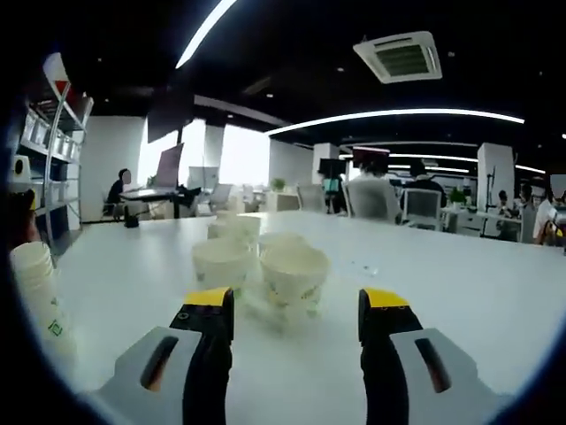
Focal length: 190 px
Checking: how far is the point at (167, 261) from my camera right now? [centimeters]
About 31.0 cm.

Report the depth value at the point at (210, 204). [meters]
I'd say 2.872 m.

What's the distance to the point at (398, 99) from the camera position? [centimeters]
276.4 cm, roughly.

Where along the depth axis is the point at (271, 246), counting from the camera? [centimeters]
Roughly 21.7 cm from the viewpoint.

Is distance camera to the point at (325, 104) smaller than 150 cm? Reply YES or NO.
NO

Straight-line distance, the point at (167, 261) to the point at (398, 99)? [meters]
I'd say 4.018 m.

